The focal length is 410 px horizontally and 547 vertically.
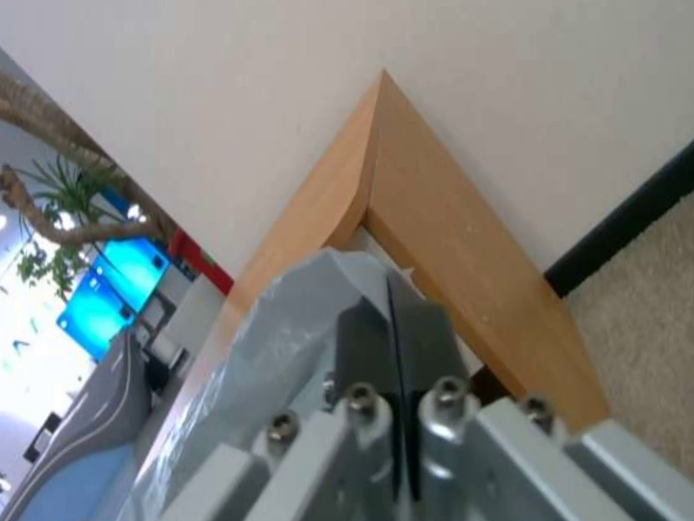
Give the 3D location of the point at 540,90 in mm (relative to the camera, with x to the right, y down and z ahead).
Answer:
(282, -186, 587)

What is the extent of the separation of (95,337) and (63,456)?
1144mm

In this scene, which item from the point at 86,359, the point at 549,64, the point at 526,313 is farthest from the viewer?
the point at 86,359

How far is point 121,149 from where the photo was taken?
0.718 meters

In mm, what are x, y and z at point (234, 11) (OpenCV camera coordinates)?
(-163, -274, 602)

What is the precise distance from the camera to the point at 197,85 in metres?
0.652

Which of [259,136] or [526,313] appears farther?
[259,136]

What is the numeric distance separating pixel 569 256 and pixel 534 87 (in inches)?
9.03

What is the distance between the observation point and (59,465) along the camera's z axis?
415.1 centimetres

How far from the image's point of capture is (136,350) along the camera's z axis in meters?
4.951

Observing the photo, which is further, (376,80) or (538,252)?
(538,252)

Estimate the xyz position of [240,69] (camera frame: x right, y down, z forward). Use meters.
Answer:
(-0.163, -0.220, 0.634)

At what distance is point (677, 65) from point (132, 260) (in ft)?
18.805

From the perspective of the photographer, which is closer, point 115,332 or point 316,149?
point 316,149

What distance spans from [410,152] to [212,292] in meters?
0.791

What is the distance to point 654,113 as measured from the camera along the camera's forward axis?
22.79 inches

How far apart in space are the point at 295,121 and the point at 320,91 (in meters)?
0.055

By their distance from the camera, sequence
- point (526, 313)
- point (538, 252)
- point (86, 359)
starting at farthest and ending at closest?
point (86, 359) > point (538, 252) > point (526, 313)

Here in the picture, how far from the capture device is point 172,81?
656mm

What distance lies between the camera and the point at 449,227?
42.4cm

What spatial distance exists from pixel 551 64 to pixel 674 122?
0.196 m

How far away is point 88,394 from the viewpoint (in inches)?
177.11

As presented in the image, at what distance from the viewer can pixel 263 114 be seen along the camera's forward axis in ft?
2.155
